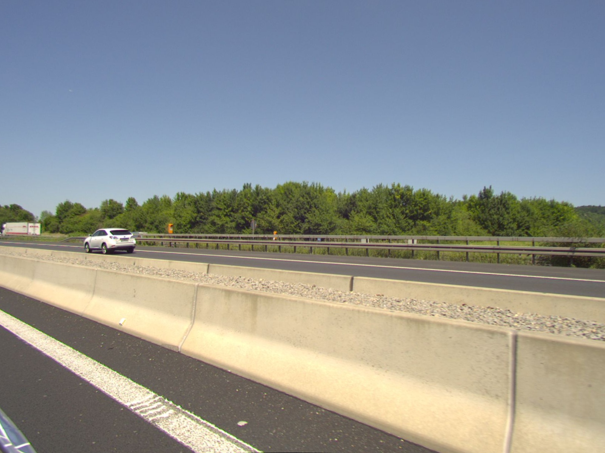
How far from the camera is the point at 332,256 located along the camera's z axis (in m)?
20.9

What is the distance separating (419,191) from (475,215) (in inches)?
469

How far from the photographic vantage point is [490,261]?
1751 cm

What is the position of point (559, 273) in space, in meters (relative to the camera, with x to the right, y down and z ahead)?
(8.45, 1.51, 12.72)

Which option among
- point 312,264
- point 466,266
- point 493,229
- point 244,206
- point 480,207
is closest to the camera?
point 466,266

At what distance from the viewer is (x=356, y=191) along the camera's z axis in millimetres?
73999

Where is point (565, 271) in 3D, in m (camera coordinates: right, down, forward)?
(9.15, 1.52, 13.41)

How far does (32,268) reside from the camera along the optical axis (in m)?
8.94

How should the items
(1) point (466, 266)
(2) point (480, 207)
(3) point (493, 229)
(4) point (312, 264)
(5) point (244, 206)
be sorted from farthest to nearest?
(5) point (244, 206)
(2) point (480, 207)
(3) point (493, 229)
(4) point (312, 264)
(1) point (466, 266)

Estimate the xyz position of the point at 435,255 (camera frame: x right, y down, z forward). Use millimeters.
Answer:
(6779, 1423, 19470)

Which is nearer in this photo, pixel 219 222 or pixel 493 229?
pixel 493 229

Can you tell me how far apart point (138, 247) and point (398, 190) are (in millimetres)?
52813

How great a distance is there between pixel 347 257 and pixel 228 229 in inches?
2376

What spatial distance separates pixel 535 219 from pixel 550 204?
7.99m

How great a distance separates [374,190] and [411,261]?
55.3 metres

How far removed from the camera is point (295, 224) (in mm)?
71081

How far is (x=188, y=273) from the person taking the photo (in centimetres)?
846

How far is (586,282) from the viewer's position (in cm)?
1082

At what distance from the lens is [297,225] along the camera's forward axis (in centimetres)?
7223

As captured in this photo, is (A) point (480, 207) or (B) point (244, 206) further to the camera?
(B) point (244, 206)

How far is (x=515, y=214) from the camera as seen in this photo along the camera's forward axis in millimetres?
64711

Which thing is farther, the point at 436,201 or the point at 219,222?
the point at 219,222

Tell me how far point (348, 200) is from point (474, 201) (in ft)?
76.7
